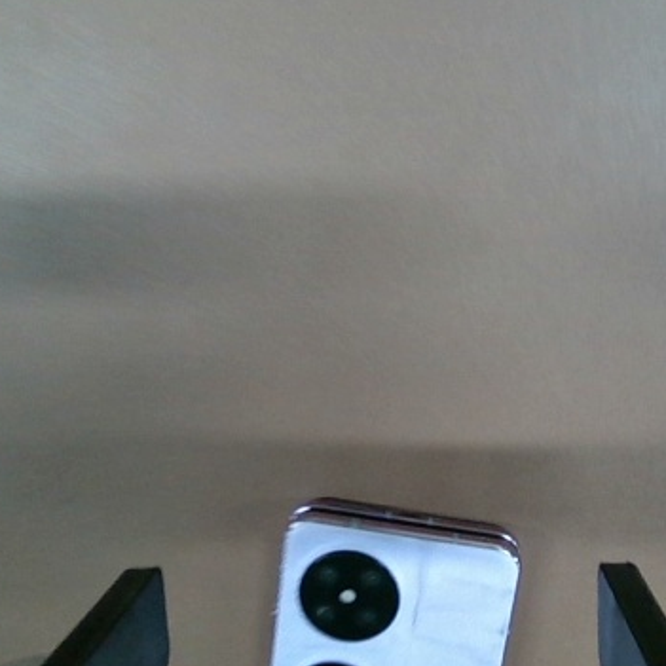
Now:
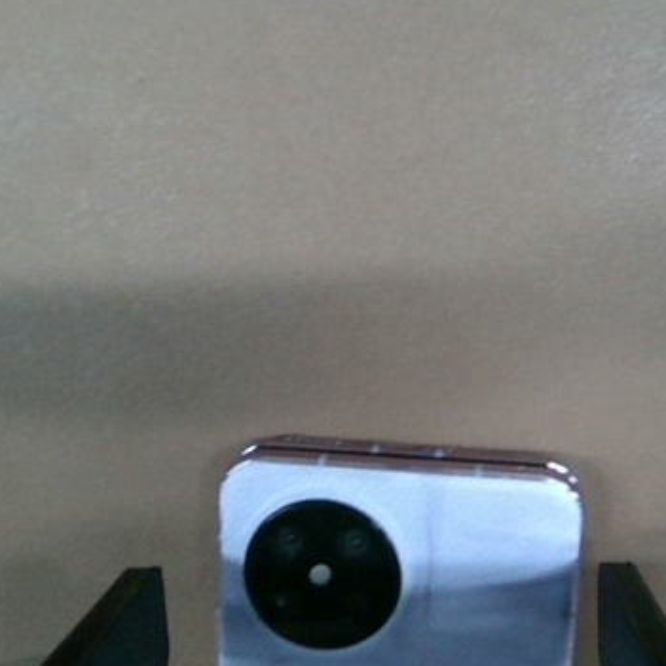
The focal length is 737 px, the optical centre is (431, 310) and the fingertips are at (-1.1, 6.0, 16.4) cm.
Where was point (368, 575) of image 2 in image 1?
[378, 598]
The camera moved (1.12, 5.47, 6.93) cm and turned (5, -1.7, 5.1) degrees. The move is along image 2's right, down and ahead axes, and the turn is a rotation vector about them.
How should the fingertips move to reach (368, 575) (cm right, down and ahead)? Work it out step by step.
Same point in image 1: (378, 598)
Lens distortion: small
Without the rotation = (378, 598) rotated by (-5, 1.7, -5.1) degrees = (428, 677)
Disparity in y = 677 - 575 = 102 px
Pixels from centre = 677 - 310 = 367 px
Depth = (focal length * move down - pixels from centre * move ahead) / disparity = (737 * 5.47 - 367 * 6.93) / 102 = (4031.39 - 2543.31) / 102 = 1488.08 / 102 = 14.6 cm
Right of the camera = (x - centre x) * depth / focal length = (368 - 431) * 14.6 / 737 = -1.2 cm
Down from the camera = (y - centre y) * depth / focal length = (575 - 310) * 14.6 / 737 = 5.2 cm
From the fingertips = (right, down, depth) - fingertips = (-1.2, 5.2, 14.6) - (-1.1, 6.0, 16.4) = (-0.1, -0.8, -1.8) cm
Between the fingers? yes
